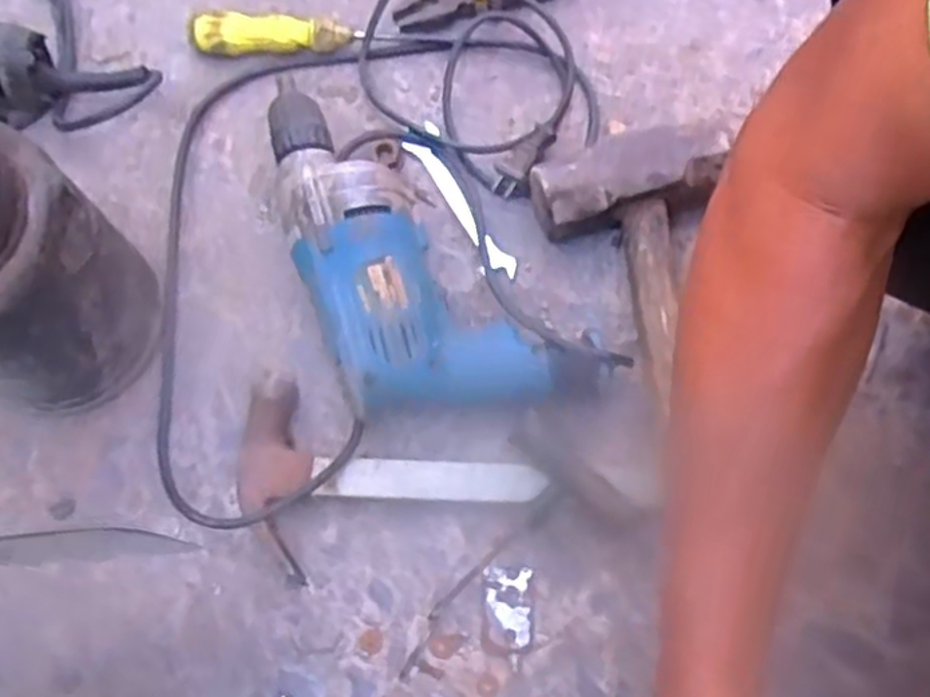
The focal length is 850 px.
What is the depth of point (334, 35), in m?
0.629
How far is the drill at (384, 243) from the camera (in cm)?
58.4
